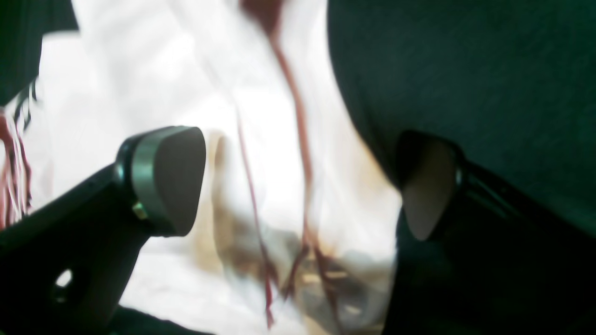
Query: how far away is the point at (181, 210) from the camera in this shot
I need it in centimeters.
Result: approximately 7.5 cm
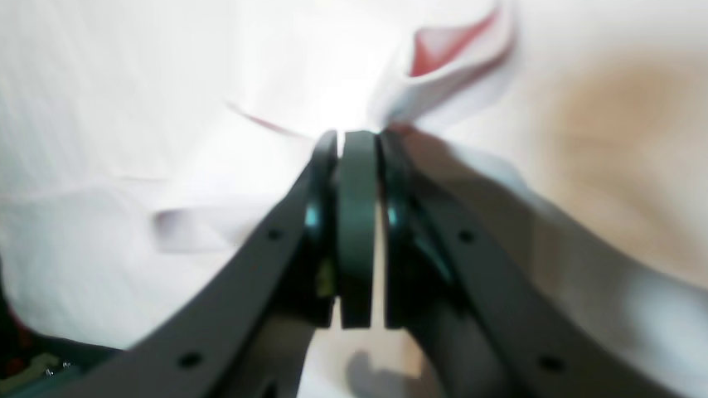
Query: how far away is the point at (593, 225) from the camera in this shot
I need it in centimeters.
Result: approximately 9.8 cm
